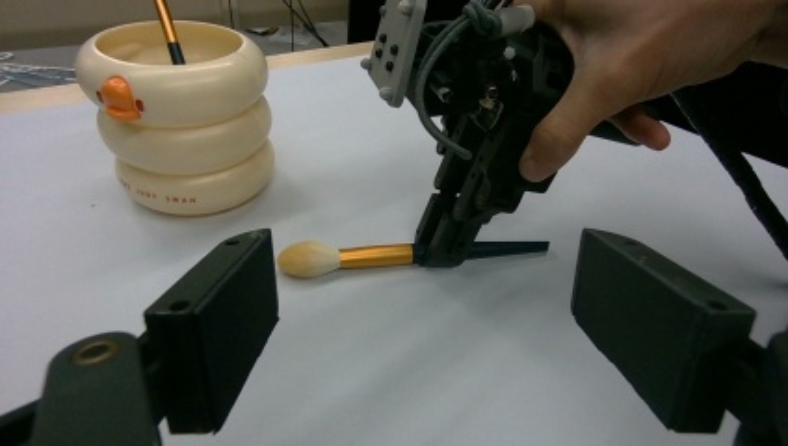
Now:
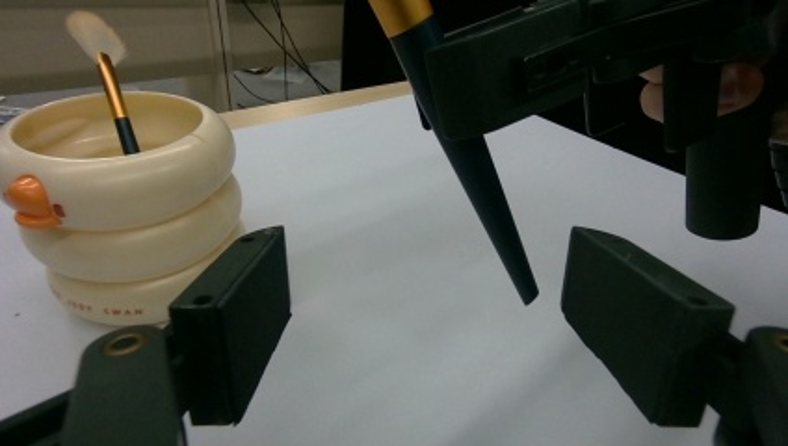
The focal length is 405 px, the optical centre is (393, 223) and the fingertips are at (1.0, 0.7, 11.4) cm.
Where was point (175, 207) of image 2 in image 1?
[224, 112]
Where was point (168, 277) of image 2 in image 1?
[213, 175]
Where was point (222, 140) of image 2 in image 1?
[259, 60]
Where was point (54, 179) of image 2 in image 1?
[134, 80]
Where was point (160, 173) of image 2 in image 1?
[211, 82]
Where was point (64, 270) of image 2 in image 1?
[134, 161]
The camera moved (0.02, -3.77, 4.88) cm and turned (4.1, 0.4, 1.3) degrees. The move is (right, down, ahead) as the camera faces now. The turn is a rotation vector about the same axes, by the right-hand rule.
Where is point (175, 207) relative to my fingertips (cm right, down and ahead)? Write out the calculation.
In image 1: (224, 112)
Lens distortion: small
Corrected for the turn = (224, 112) rotated by (-4.1, -0.4, -1.3) degrees = (221, 146)
Disparity in y = 146 - 207 = -61 px
Pixels from centre = 146 - 223 = -77 px
Depth = (focal length * move down - pixels from centre * move ahead) / disparity = (405 * (-3.77) - (-77) * 4.88) / (-61) = (-1526.85 - (-375.76)) / (-61) = -1151.09 / (-61) = 18.9 cm
Right of the camera = (x - centre x) * depth / focal length = (175 - 393) * 18.9 / 405 = -10.2 cm
Down from the camera = (y - centre y) * depth / focal length = (207 - 223) * 18.9 / 405 = -0.7 cm
From the fingertips = (right, down, depth) - fingertips = (-10.2, -0.7, 18.9) - (1.0, 0.7, 11.4) = (-11.2, -1.4, 7.5) cm
Would the fingertips close on that exact spot? no
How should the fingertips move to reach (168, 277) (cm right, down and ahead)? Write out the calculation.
In image 1: (213, 175)
Lens distortion: small
Corrected for the turn = (213, 175) rotated by (-4.1, -0.4, -1.3) degrees = (210, 208)
Disparity in y = 208 - 277 = -69 px
Pixels from centre = 208 - 223 = -15 px
Depth = (focal length * move down - pixels from centre * move ahead) / disparity = (405 * (-3.77) - (-15) * 4.88) / (-69) = (-1526.85 - (-73.2)) / (-69) = -1453.65 / (-69) = 21.1 cm
Right of the camera = (x - centre x) * depth / focal length = (168 - 393) * 21.1 / 405 = -11.7 cm
Down from the camera = (y - centre y) * depth / focal length = (277 - 223) * 21.1 / 405 = 2.8 cm
From the fingertips = (right, down, depth) - fingertips = (-11.7, 2.8, 21.1) - (1.0, 0.7, 11.4) = (-12.7, 2.1, 9.7) cm
Would the fingertips close on that exact spot? no
